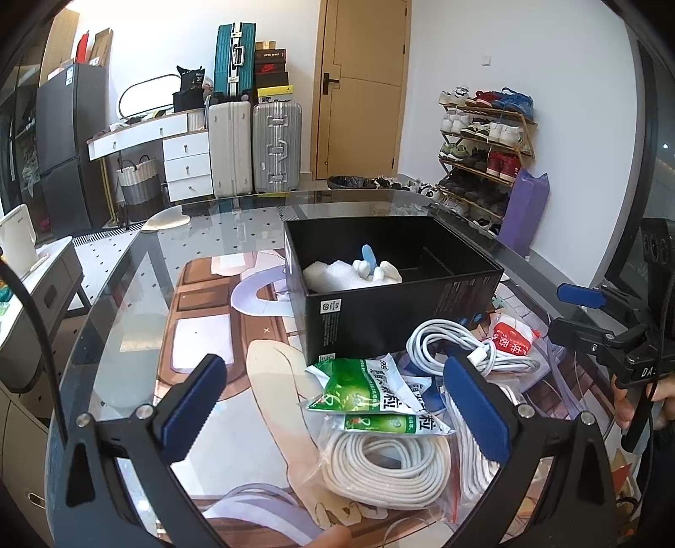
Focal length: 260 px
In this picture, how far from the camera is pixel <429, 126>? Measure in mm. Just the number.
1942

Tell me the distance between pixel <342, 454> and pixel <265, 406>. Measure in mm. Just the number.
68

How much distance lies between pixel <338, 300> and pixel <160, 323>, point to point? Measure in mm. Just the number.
189

